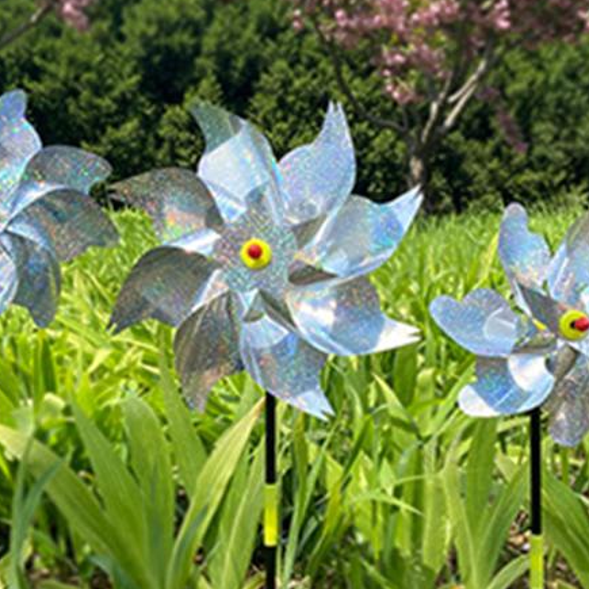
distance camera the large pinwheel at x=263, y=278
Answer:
151.2 cm
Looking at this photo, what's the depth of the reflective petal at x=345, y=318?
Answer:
152.4 cm
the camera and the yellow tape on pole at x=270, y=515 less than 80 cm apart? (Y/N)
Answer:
N
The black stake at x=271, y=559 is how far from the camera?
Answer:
152.6 cm
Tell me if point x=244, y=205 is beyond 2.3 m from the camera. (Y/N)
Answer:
N
